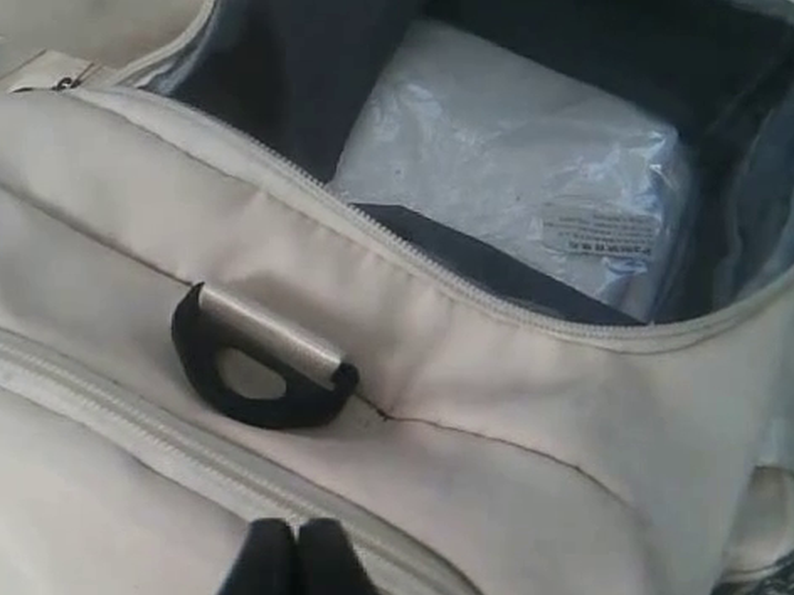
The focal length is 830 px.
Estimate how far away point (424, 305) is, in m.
0.21
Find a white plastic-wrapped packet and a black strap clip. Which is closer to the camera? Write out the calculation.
White plastic-wrapped packet: pixel (512, 160), depth ≈ 42.7 cm
Black strap clip: pixel (253, 373), depth ≈ 20.2 cm
Compare the depths: 20.2 < 42.7
Closer: black strap clip
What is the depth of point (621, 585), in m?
0.18
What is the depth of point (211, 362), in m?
0.20
